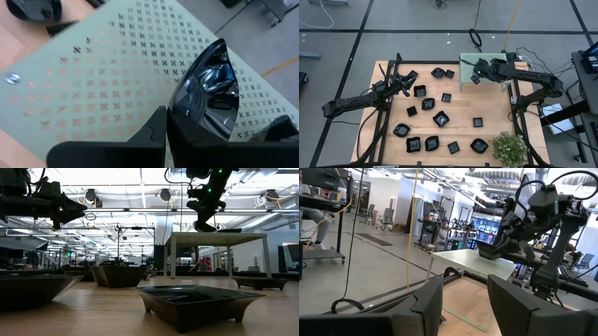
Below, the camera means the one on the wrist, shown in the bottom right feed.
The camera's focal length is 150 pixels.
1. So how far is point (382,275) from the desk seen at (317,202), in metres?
1.33m.
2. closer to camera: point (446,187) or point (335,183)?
Point (335,183).
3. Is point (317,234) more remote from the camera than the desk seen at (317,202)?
Yep.
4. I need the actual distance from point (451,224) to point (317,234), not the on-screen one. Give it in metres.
3.37m.
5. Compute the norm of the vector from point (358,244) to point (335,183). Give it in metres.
1.86m.
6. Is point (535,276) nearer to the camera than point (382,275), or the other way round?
Point (535,276).
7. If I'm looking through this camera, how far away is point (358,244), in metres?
3.72m.
